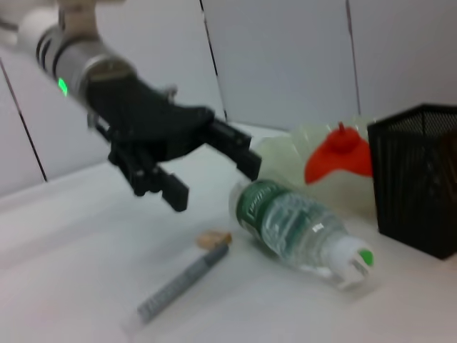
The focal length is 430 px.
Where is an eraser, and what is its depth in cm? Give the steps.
Pixel: (212, 239)
Opposite edges: (197, 244), (230, 233)
Span in the image = √((230 − 197)² + (244 − 233)²) = 35 px
Actual span ≈ 3.8 cm
Depth = focal length × actual span ÷ span in the image = 430 × 3.8 ÷ 35 = 46.7 cm
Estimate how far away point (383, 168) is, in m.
0.375
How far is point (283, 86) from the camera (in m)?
0.783
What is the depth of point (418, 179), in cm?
34.5
